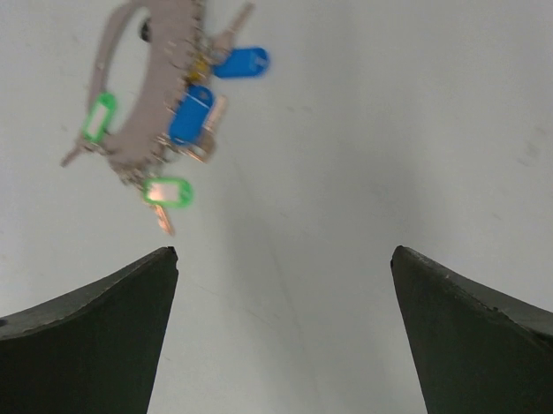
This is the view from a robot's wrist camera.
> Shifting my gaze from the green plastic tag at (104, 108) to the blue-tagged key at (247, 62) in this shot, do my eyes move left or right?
right
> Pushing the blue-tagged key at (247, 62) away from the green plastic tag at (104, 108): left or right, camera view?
right
